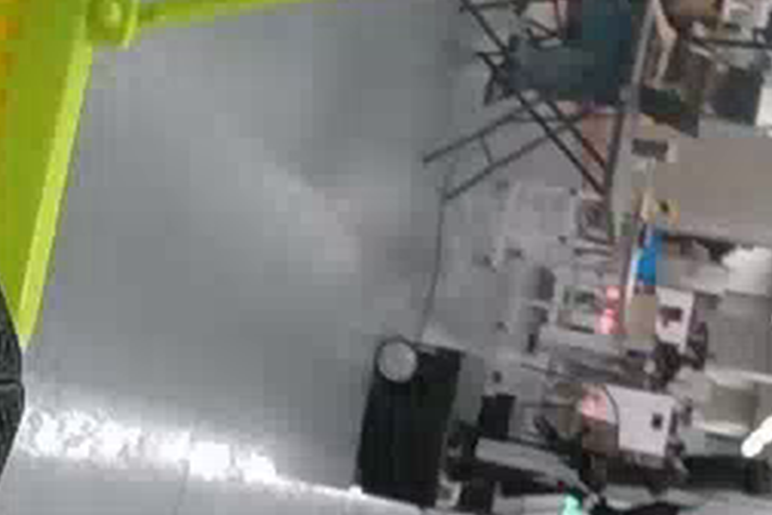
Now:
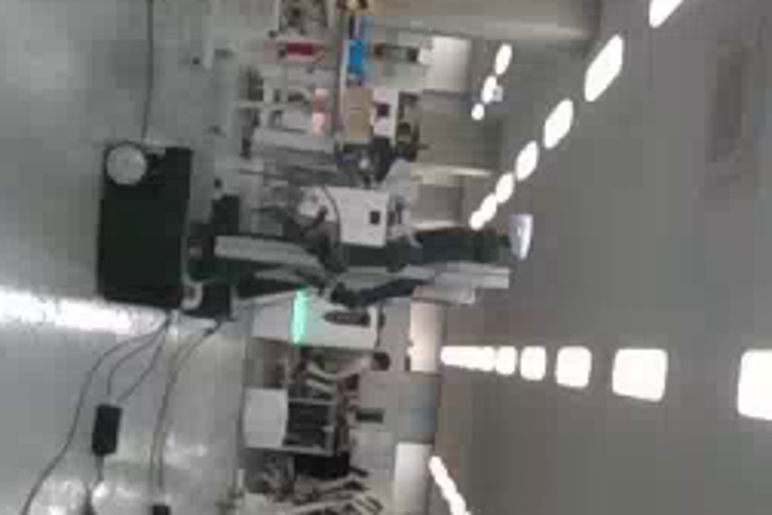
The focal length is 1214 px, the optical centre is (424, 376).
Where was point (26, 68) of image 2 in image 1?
[304, 267]
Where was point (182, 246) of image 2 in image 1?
[442, 447]
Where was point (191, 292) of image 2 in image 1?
[447, 493]
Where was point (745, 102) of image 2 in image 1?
out of view
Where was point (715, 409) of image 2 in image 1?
out of view
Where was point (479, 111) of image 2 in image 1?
out of view
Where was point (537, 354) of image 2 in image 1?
out of view
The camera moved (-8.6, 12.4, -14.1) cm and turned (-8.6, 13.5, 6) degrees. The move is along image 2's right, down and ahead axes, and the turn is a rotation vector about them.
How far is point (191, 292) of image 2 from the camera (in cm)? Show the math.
In image 1: (447, 493)
Lens distortion: small
With the camera's turn undone = (447, 493) rotated by (8.6, -13.5, -6) degrees = (160, 323)
Disparity in x = 160 − 191 = -31 px
Pixels from centre = 160 − 424 = -264 px
Depth = (focal length × move right − pixels from centre × move ahead) / disparity = (1214 × (-8.6) − (-264) × (-14.1)) / (-31) = (-10440.4 − 3722.4) / (-31) = -14162.8 / (-31) = 456.9 cm
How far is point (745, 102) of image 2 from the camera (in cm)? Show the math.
In image 1: out of view, so can't triangulate
Depth ≈ 561.3 cm
